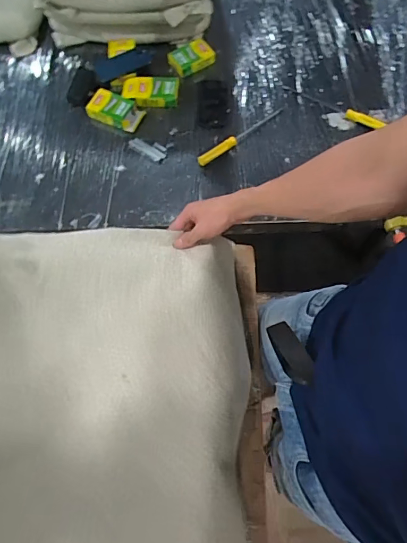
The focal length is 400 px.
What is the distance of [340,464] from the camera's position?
0.372 metres

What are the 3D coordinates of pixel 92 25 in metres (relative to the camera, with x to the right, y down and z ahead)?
(-0.328, -0.729, 1.194)

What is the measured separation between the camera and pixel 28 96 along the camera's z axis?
3.766ft

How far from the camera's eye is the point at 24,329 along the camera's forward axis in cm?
61.3

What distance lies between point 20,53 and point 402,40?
1.158m

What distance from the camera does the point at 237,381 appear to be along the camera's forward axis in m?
0.592

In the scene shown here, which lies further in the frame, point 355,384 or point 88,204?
point 88,204

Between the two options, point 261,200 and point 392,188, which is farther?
point 261,200

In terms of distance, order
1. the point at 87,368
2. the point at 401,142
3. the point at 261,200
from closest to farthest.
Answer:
1. the point at 401,142
2. the point at 261,200
3. the point at 87,368

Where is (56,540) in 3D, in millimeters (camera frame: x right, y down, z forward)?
(-183, 334, 501)

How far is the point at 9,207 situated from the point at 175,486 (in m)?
0.819

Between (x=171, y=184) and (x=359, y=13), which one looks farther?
(x=359, y=13)

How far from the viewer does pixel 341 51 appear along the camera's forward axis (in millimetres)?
1217

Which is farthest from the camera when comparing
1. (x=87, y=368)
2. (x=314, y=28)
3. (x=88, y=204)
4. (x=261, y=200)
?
(x=314, y=28)

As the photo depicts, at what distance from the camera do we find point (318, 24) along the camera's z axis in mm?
1260

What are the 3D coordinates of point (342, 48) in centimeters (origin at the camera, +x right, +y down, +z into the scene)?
(42.4, -68.0, 122.7)

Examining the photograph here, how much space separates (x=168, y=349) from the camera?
59.7cm

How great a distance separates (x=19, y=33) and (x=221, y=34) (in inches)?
25.35

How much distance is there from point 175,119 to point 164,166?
0.149 metres

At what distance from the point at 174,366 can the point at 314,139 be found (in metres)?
0.779

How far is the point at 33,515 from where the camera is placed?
1.698 feet

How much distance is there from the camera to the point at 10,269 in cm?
63.5

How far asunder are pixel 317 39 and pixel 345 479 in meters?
1.275
